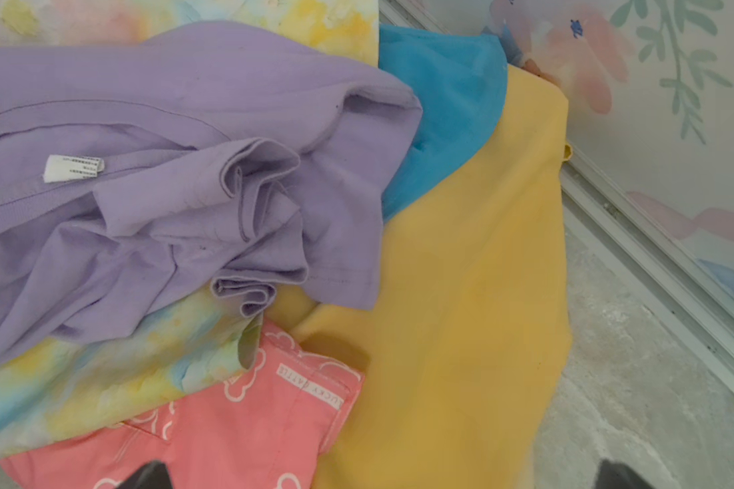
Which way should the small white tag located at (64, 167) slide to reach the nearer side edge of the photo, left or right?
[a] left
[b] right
a
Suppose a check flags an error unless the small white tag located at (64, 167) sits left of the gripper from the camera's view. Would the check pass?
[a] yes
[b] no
a
